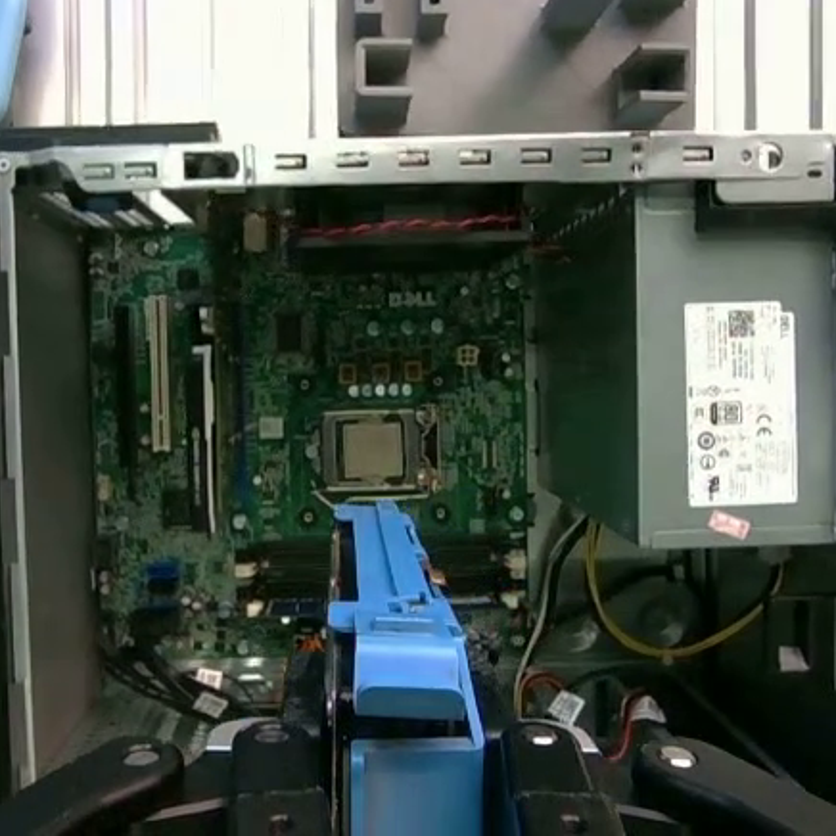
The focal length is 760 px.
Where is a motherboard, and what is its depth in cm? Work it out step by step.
Pixel: (275, 390)
Opposite edges: (97, 438), (526, 428)
Size in pixels = √((526 − 97)² + (438 − 428)²) = 429 px
Actual size ≈ 24.2 cm
Depth = focal length × actual size ÷ size in pixels = 760 × 24.2 ÷ 429 = 42.9 cm
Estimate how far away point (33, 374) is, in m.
0.31
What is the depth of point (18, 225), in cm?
28.6
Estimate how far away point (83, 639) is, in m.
0.41
